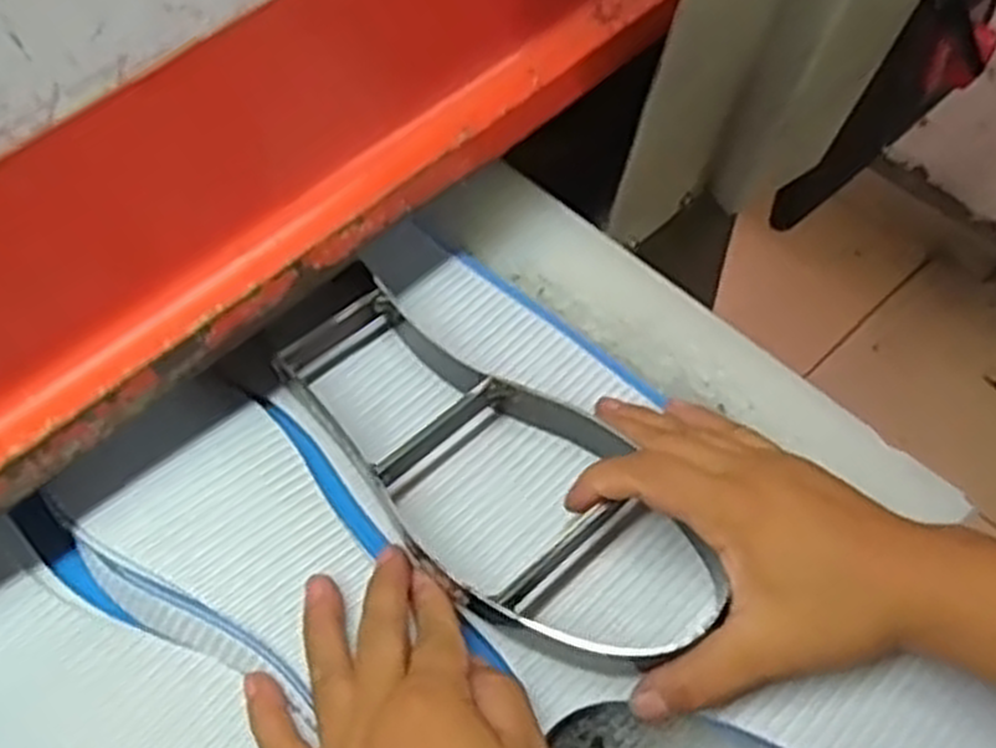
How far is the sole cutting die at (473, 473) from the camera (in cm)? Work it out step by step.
Edge pixels: (368, 292), (651, 665)
Actual span ≈ 21.0 cm
Apparent span = √((651 − 368)² + (665 − 292)²) = 468 px
Focal length ≈ 980 px
Distance from the camera = focal length × actual span ÷ apparent span = 980 × 21.0 ÷ 468 = 44.0 cm
